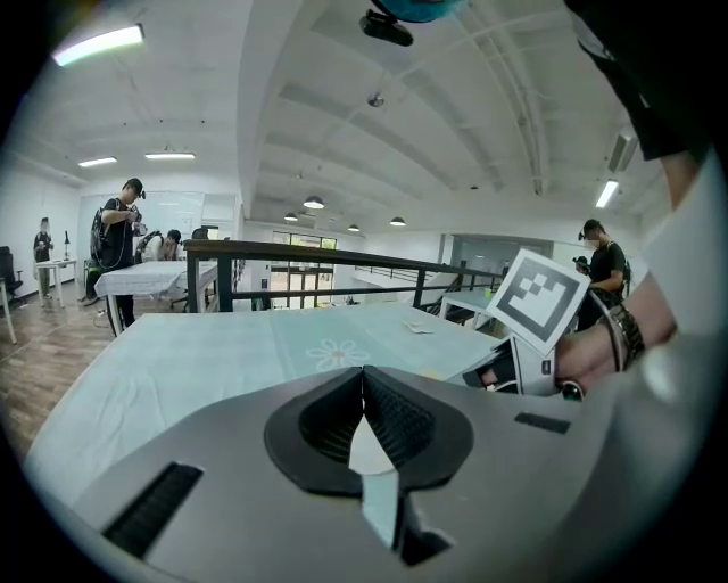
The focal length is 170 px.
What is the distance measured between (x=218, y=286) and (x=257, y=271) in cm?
574.1

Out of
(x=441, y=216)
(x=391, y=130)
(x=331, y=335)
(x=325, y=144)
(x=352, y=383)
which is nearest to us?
(x=352, y=383)

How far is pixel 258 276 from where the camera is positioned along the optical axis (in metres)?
5.52

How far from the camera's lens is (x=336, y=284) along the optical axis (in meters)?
6.16

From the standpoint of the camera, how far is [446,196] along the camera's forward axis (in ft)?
16.19

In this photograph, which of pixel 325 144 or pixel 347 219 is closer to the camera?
pixel 325 144

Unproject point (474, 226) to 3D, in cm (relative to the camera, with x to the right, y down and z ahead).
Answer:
(347.5, -186.6, 458.1)

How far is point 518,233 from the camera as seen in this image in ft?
12.32

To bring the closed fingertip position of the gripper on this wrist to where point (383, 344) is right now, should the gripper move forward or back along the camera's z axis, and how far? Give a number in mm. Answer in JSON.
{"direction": "forward", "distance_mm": 379}

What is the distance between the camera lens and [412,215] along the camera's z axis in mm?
5750

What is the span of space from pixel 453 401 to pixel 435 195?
646.6 cm

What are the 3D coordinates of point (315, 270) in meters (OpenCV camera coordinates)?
(-1.672, -0.572, 5.996)

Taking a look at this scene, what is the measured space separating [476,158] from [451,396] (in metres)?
4.77

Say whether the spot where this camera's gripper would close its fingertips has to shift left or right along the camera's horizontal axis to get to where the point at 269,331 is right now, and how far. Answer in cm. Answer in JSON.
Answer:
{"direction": "left", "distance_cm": 28.4}

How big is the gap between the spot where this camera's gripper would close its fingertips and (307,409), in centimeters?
5.8

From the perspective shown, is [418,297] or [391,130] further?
[391,130]

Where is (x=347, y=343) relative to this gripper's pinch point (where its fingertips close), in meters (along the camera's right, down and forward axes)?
(-0.050, 0.109, 0.363)

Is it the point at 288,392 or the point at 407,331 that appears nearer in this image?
the point at 288,392

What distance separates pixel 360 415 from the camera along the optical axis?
3.83 inches

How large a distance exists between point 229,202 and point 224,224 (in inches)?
24.49

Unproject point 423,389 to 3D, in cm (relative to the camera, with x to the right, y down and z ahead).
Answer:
(3.0, 5.1, 7.3)

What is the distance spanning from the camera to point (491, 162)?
112.25 inches

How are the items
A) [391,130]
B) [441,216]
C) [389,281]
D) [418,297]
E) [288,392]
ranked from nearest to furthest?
[288,392] < [418,297] < [391,130] < [441,216] < [389,281]

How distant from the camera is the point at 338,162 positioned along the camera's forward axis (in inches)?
149.22

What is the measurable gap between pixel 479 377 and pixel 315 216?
6529mm

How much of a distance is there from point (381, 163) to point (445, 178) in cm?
186.7

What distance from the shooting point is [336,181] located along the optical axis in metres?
4.73
